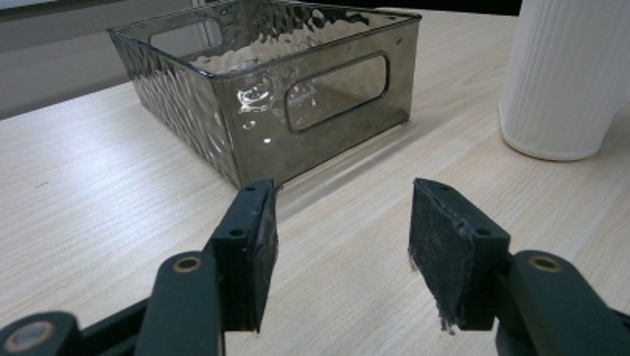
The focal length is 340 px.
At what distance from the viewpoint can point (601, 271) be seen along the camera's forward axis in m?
0.147

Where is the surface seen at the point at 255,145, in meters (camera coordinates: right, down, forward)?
(-0.033, -0.018, 0.188)

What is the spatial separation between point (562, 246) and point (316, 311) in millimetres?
121

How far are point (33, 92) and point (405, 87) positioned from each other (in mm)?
1592

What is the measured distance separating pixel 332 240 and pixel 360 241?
0.015 metres

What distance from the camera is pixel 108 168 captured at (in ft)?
0.860

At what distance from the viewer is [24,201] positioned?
0.237m

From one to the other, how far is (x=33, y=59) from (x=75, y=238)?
58.40 inches

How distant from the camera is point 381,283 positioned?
15.4cm

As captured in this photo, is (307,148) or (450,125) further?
(450,125)

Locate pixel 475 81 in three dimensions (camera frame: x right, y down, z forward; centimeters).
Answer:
(15.7, -9.4, 32.9)

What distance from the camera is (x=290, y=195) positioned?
212 mm

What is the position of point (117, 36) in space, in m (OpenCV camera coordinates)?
(-0.180, -0.129, 0.307)

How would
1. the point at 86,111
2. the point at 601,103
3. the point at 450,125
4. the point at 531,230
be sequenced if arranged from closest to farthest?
1. the point at 531,230
2. the point at 601,103
3. the point at 450,125
4. the point at 86,111

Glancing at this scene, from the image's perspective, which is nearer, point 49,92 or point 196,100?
point 196,100

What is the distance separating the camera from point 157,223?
8.01 inches

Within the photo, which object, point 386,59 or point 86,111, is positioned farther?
point 86,111

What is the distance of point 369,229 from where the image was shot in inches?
7.16

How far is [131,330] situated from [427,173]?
0.618 ft

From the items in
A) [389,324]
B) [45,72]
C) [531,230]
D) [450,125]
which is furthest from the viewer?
[45,72]

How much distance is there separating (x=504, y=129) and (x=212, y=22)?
1.079 ft

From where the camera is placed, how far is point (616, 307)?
0.438 feet

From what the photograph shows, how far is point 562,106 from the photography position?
0.197m
